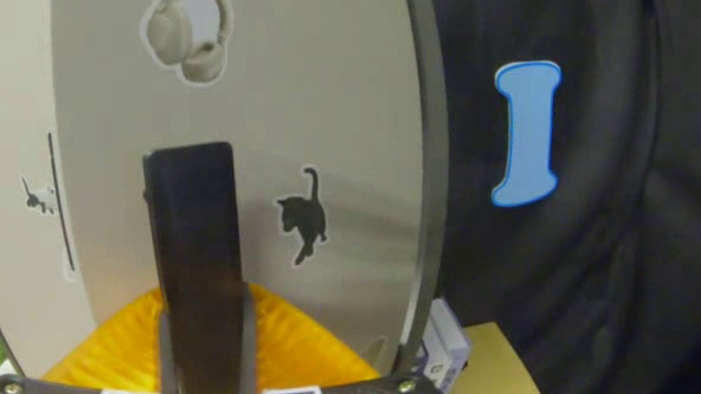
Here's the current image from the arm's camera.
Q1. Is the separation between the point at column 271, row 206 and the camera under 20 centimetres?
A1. yes

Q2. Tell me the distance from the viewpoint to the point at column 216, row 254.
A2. approx. 11.9 centimetres

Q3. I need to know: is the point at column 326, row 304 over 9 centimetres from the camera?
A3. yes

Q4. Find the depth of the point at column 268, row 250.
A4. approx. 15.7 centimetres

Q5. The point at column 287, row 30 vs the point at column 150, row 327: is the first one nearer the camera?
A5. no

